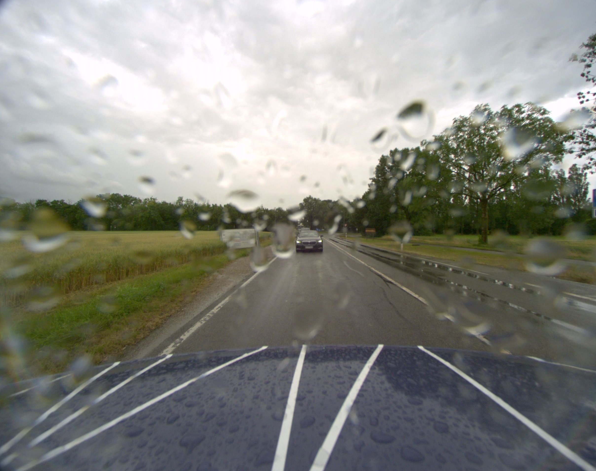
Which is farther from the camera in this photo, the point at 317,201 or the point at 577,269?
the point at 317,201

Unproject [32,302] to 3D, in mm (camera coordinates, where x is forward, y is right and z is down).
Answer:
(6121, -6881, 1727)

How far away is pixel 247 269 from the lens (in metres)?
10.2

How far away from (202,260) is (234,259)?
7.55 ft

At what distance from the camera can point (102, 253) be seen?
10.2m

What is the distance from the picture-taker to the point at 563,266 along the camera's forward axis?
9.85 meters

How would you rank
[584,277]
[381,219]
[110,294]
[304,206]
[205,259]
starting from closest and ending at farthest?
[110,294]
[584,277]
[205,259]
[381,219]
[304,206]

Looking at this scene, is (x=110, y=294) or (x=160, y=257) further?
(x=160, y=257)

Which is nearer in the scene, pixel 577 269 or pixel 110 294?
pixel 110 294

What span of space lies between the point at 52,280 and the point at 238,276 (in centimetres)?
497

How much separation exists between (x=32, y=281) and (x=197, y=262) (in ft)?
24.5

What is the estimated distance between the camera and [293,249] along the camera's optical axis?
19.0 meters

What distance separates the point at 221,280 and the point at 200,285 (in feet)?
2.80

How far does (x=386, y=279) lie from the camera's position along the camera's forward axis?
7098 mm

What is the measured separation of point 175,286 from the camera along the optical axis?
22.5 ft

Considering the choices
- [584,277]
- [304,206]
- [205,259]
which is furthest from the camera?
[304,206]

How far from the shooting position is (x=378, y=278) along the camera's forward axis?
7.34 meters

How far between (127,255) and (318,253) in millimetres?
10356

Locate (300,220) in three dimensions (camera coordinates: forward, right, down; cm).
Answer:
(7610, 95, -502)

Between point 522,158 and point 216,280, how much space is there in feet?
80.1

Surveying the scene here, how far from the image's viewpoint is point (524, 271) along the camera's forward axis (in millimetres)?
8809

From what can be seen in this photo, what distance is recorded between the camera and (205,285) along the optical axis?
710cm

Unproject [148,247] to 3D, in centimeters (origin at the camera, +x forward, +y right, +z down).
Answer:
(1344, -870, 72)
